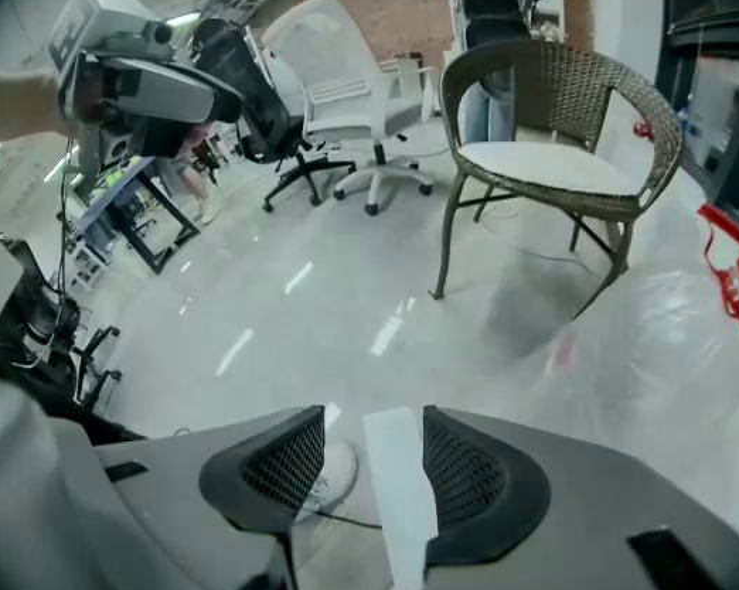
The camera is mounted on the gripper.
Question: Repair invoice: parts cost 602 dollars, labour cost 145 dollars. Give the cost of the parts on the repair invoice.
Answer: The parts cost 602 dollars.

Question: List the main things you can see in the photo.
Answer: There are a woven armchair with a pale seat, wheeled office chairs, a table, a clear plastic bag, a white shoe and another grey device held up by a hand.

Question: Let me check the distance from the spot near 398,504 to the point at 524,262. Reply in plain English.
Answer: About 32.7 inches apart.

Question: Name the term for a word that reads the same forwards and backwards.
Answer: A palindrome

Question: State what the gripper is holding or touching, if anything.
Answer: A flat white strip is between the gripper's two jaws.

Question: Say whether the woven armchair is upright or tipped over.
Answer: Upright

